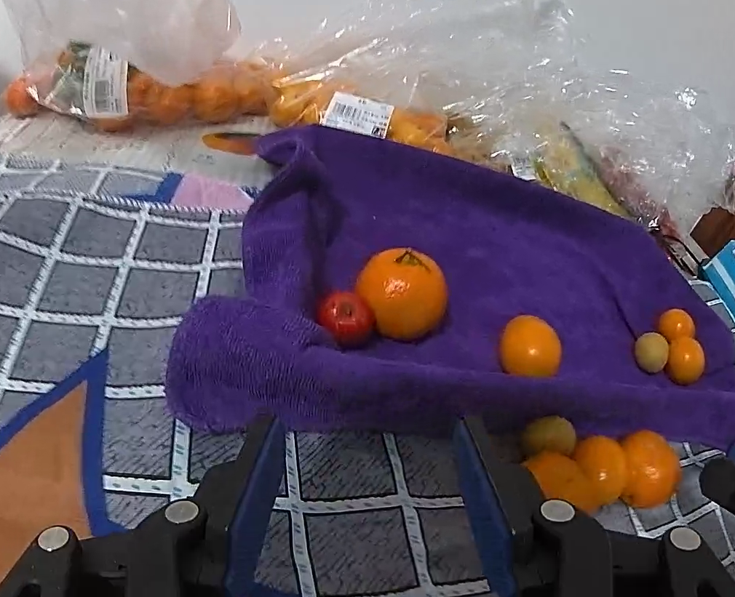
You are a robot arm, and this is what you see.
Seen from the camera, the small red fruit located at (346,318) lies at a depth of 0.186 meters.
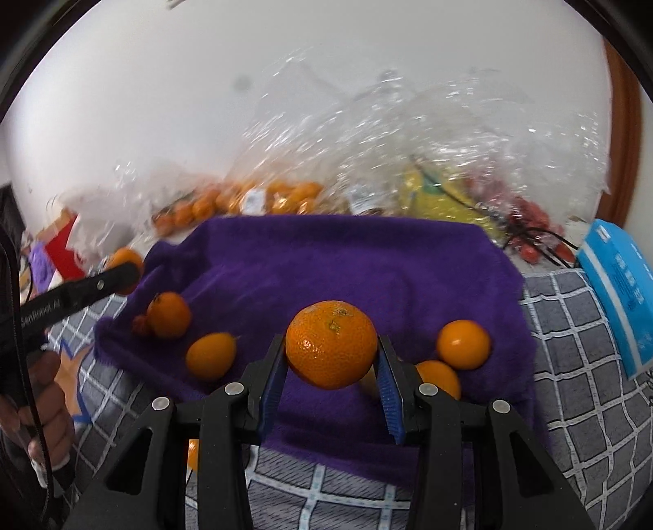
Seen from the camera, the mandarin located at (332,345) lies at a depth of 0.099 meters.
